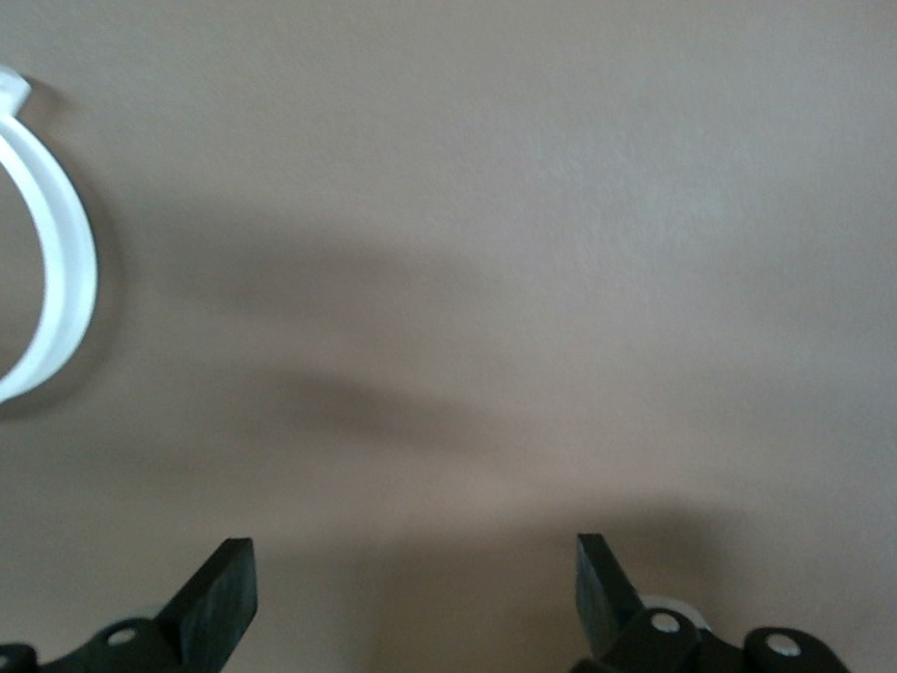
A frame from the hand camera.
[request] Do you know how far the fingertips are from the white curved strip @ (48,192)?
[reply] 22.7 centimeters
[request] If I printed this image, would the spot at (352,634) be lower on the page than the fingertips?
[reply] yes
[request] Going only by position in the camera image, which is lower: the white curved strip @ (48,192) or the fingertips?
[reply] the fingertips
